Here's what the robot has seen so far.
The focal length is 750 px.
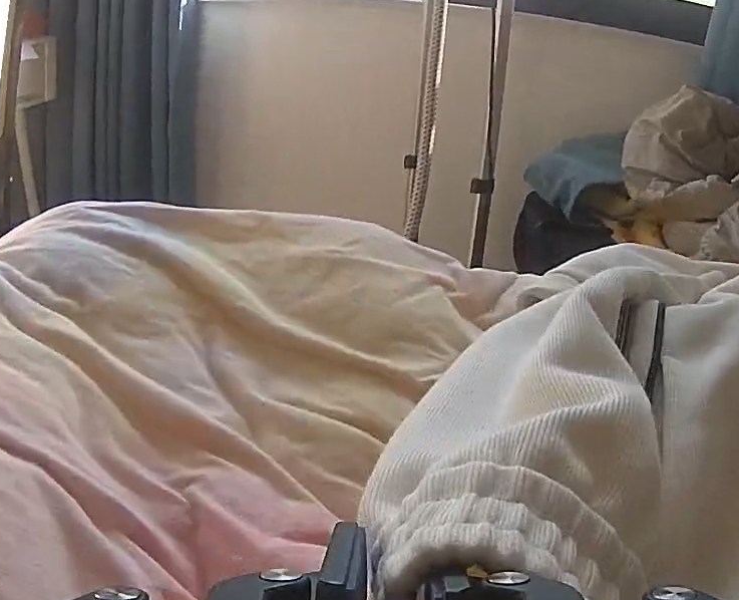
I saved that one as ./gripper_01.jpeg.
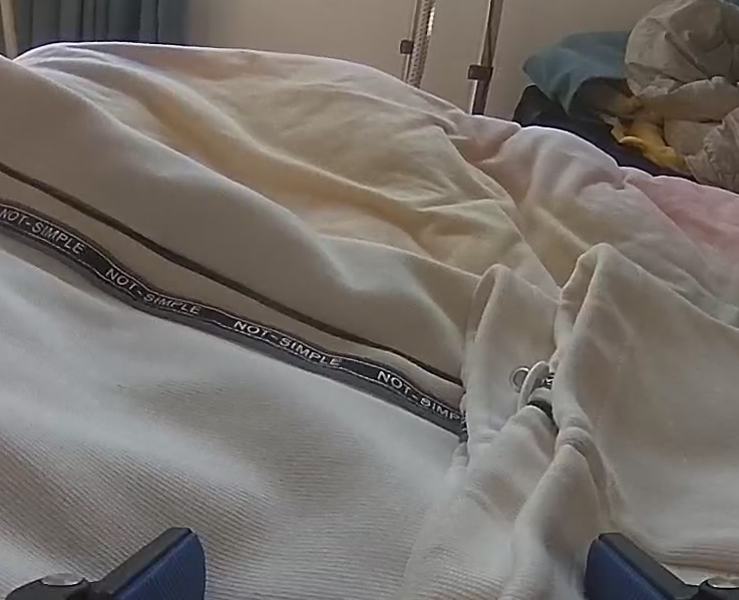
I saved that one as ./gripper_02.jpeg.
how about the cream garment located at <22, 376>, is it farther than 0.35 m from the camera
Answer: Nope.
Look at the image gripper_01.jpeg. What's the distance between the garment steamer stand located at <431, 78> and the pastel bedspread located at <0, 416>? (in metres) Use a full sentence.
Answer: Going straight from the garment steamer stand located at <431, 78> to the pastel bedspread located at <0, 416> covers 1.11 m.
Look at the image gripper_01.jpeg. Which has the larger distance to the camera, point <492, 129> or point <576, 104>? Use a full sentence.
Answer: As for point <492, 129> and point <576, 104>, the farther away is point <576, 104>.
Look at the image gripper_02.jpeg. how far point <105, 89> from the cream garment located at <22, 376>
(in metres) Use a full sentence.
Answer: The Euclidean distance from point <105, 89> to the cream garment located at <22, 376> measures 0.31 m.
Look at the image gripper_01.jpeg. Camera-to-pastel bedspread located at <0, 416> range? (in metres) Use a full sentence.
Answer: The estimated depth of the pastel bedspread located at <0, 416> from the camera is 0.32 m.
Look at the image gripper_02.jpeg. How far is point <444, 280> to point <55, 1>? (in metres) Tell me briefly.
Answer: As the crow flies, point <444, 280> to point <55, 1> is 1.66 m.
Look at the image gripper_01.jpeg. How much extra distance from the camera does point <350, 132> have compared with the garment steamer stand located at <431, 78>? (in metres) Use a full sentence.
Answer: Point <350, 132> is more remote from the camera than the garment steamer stand located at <431, 78> by 0.41 m.
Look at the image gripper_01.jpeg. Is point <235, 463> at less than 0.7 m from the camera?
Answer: Yep.
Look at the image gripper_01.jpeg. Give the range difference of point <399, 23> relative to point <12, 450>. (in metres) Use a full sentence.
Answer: Subtracting the depth of point <12, 450> from that of point <399, 23> gives 1.31 m.
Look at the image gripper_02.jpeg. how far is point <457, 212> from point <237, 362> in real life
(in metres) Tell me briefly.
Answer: Straight-line distance, point <237, 362> to point <457, 212>: 0.18 m.
